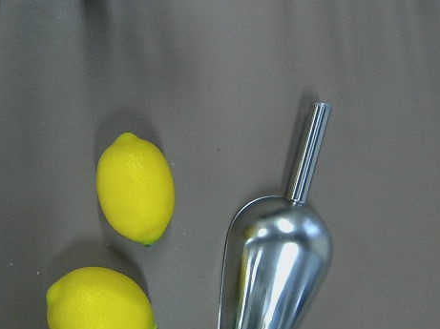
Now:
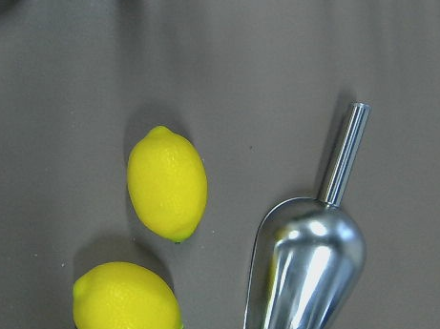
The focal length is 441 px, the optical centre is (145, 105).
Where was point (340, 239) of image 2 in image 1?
[306, 235]
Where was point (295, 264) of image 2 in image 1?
[264, 261]
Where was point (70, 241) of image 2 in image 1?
[44, 249]
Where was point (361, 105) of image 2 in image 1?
[322, 104]
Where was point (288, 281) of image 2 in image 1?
[259, 278]
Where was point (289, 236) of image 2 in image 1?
[258, 234]
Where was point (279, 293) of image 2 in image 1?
[250, 290]
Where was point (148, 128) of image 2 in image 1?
[116, 135]
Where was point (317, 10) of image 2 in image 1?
[277, 14]
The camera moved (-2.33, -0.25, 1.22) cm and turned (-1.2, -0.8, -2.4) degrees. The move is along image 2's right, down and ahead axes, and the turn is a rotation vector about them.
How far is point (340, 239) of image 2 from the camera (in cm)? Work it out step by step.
In image 1: (306, 235)
Lens distortion: small
With the camera's turn undone = (306, 235) rotated by (1.2, 0.8, 2.4) degrees = (307, 232)
Disparity in x = 307 - 340 = -33 px
Pixels from centre = 307 - 145 = 162 px
Depth = (focal length * move right - pixels from centre * move ahead) / disparity = (441 * (-2.33) - 162 * 1.22) / (-33) = (-1027.53 - 197.64) / (-33) = -1225.17 / (-33) = 37.1 cm
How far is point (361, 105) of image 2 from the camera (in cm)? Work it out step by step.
In image 1: (322, 104)
Lens distortion: small
With the camera's turn undone = (322, 104) rotated by (1.2, 0.8, 2.4) degrees = (329, 102)
Disparity in x = 329 - 361 = -32 px
Pixels from centre = 329 - 145 = 184 px
Depth = (focal length * move right - pixels from centre * move ahead) / disparity = (441 * (-2.33) - 184 * 1.22) / (-32) = (-1027.53 - 224.48) / (-32) = -1252.01 / (-32) = 39.1 cm
